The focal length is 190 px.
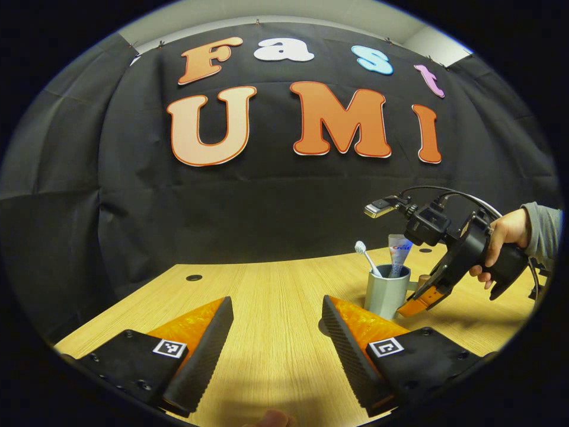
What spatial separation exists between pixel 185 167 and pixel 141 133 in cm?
25.5

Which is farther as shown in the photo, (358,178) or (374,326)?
(358,178)

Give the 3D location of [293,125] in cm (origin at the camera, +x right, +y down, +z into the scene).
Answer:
(3.2, -32.7, 55.9)

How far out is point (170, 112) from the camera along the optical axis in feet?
1.66

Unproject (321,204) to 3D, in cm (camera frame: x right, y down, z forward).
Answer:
(12.5, -3.5, 62.8)

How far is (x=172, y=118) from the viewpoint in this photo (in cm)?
51.1

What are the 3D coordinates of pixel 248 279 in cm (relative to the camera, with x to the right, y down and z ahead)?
(-10.8, 22.3, 52.9)

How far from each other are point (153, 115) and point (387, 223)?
103.0 cm

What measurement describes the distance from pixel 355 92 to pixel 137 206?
3.076 feet

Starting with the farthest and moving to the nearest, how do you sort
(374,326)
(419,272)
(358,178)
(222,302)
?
1. (358,178)
2. (419,272)
3. (222,302)
4. (374,326)

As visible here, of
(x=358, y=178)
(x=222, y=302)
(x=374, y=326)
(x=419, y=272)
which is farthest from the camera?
(x=358, y=178)

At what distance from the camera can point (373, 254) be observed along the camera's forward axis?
0.67 metres

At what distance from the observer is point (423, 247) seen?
0.66m

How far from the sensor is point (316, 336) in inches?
10.53

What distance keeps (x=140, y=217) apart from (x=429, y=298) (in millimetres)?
825

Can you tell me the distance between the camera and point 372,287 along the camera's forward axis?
30.0 cm

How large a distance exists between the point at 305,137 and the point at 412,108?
576 mm

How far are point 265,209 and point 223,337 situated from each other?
0.52 meters

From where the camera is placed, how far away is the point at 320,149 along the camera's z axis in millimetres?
583

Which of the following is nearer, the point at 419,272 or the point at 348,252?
the point at 419,272

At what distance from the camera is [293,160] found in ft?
1.93

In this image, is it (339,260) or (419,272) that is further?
(339,260)

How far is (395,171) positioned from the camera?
61.7 cm
